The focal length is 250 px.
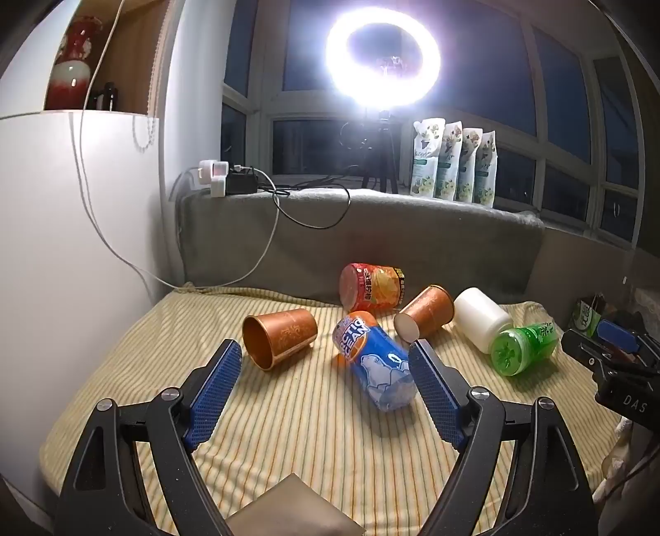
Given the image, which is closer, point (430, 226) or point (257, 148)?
point (430, 226)

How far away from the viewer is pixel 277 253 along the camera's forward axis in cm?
48.5

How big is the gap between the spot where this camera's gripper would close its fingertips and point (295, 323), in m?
0.194

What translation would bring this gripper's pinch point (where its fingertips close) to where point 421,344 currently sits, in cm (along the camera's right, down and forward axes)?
(4.1, -0.5, -2.9)

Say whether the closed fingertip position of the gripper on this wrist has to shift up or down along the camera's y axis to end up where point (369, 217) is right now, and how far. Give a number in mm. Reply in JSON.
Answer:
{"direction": "up", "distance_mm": 140}

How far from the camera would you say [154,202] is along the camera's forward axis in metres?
0.449

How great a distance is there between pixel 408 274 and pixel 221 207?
39.8 cm

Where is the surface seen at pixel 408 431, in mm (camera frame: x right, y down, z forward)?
(87, 165, 220)

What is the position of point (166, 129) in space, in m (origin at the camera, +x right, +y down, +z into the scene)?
(-0.358, -0.328, 0.420)

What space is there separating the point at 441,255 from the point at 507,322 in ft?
0.696

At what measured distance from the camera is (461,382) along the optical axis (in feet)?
0.247

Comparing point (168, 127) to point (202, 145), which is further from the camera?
point (202, 145)

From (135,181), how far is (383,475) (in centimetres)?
60.0

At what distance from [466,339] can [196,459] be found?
0.410 metres

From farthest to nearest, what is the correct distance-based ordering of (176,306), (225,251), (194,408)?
(225,251)
(176,306)
(194,408)

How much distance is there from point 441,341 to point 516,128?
4.653 feet

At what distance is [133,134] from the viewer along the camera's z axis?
333mm

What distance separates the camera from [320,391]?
0.280 metres

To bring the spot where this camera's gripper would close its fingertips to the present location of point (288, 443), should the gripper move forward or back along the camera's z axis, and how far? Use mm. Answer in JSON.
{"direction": "forward", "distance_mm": 77}

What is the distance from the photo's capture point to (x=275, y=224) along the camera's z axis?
0.454m

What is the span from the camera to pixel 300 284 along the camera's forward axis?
1.644ft

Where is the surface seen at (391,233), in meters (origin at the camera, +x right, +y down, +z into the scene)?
(0.124, -0.077, 0.466)

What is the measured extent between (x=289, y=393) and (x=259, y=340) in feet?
0.298

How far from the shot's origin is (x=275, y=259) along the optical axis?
48.9 cm

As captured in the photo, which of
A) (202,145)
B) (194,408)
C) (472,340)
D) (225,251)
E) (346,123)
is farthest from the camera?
(346,123)

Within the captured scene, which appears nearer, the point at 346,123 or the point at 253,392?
the point at 253,392

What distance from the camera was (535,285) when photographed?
489 millimetres
